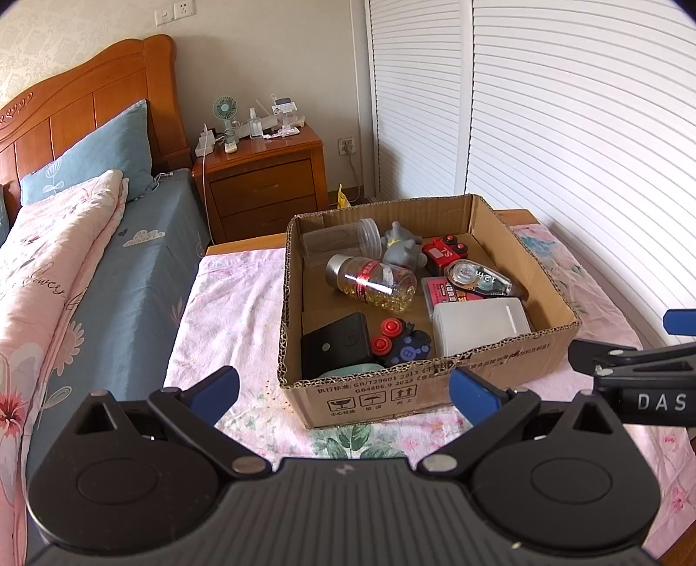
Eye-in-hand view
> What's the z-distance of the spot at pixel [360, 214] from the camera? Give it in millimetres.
406 millimetres.
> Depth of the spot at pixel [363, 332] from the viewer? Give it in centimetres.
27.9 centimetres.
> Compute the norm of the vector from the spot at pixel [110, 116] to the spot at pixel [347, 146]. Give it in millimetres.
1117 millimetres.
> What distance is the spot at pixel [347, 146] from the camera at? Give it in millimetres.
1479 millimetres.
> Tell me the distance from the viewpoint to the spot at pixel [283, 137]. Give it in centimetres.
112.3 centimetres.
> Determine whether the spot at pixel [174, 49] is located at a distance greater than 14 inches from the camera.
Yes.
